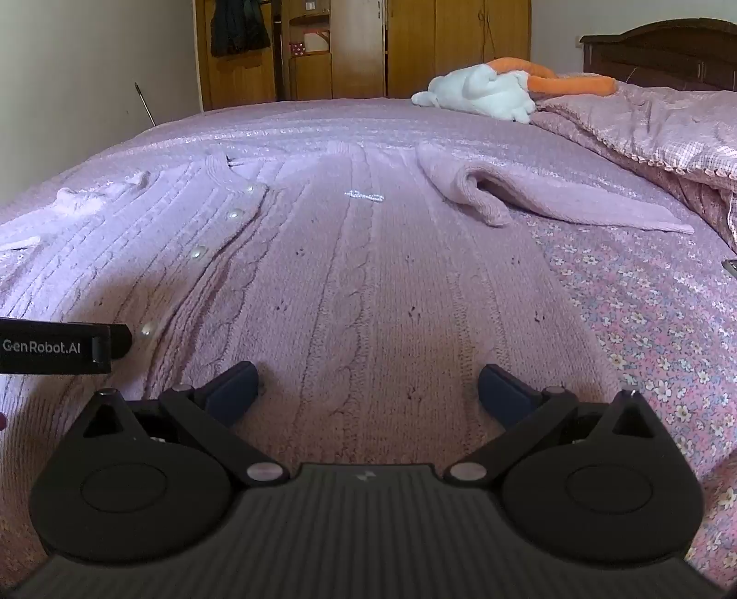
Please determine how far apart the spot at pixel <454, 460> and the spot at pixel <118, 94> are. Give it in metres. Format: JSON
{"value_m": 2.800}

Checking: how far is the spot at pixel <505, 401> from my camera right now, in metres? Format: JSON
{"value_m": 0.108}

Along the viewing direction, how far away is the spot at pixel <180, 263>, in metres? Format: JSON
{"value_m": 0.213}

